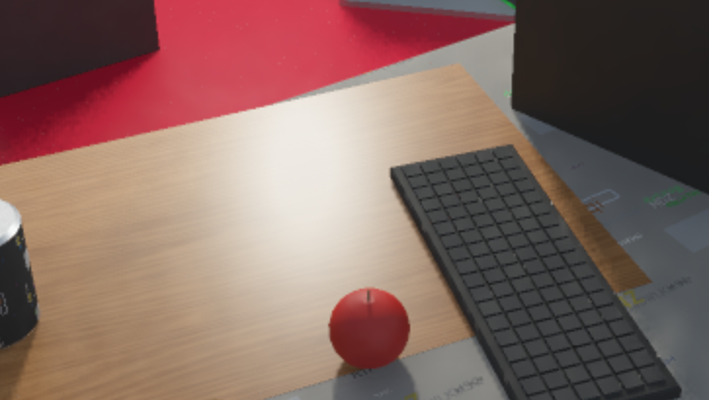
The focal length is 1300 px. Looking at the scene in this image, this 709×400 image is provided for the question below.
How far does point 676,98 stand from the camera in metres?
1.225

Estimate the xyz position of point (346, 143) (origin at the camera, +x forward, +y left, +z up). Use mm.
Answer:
(1340, 8, 58)

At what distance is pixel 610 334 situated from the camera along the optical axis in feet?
3.540

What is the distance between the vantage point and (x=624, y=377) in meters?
1.040

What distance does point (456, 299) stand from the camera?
1.140 metres

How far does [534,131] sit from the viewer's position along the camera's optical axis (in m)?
1.349

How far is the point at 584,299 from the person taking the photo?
111.4cm

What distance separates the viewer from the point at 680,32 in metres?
1.184

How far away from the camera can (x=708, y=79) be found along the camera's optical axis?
3.900ft

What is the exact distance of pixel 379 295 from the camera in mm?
1061

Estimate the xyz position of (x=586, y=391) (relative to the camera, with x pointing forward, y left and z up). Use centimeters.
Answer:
(102.9, -18.3, -15.0)
